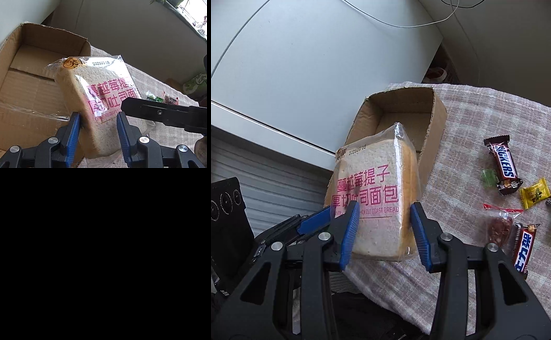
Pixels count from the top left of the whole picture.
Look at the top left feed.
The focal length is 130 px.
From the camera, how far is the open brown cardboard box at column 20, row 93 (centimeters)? Roughly 21.4 cm.
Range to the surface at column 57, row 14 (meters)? Roughly 0.665 m.
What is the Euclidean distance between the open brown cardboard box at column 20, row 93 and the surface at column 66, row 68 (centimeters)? Roughly 16.3 cm.
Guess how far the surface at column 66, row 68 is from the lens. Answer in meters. Roughly 0.115 m.
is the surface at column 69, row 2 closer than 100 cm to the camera Yes.
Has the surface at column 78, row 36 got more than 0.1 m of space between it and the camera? Yes.
